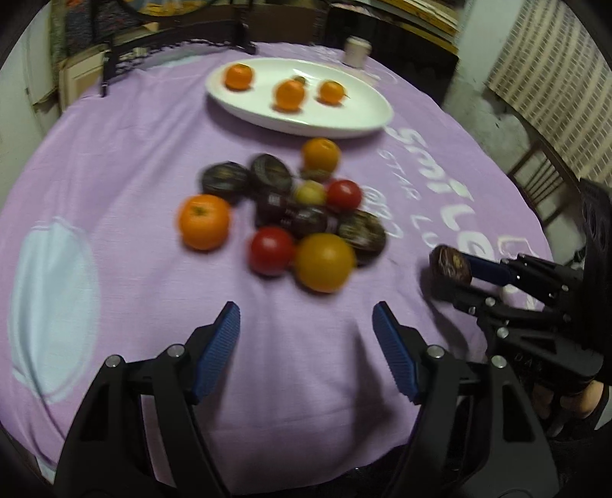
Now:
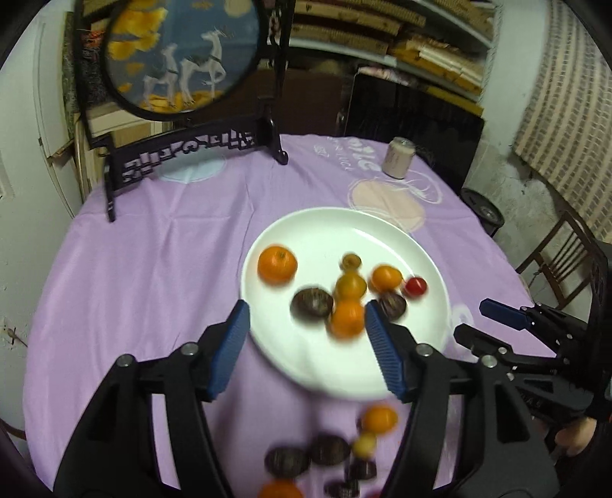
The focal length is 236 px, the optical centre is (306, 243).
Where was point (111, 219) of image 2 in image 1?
[104, 95]
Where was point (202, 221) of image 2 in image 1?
[182, 78]
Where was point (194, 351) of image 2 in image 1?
on the gripper
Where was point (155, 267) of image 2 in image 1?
[140, 99]
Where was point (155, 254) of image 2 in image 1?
[141, 94]
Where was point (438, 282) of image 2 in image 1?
[381, 101]
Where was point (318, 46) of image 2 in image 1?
out of view
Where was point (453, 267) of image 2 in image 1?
[403, 112]
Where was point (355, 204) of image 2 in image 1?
hidden
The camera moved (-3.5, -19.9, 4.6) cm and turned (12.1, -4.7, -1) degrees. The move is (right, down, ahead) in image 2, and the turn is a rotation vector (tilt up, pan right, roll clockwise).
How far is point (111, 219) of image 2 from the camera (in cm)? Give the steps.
Match in image 1: (104, 95)
Lens distortion: too large to triangulate
Depth ≈ 30.5 cm
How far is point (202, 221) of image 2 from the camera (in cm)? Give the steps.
Match in image 1: (182, 78)
Lens distortion: too large to triangulate
Depth ≈ 33.5 cm
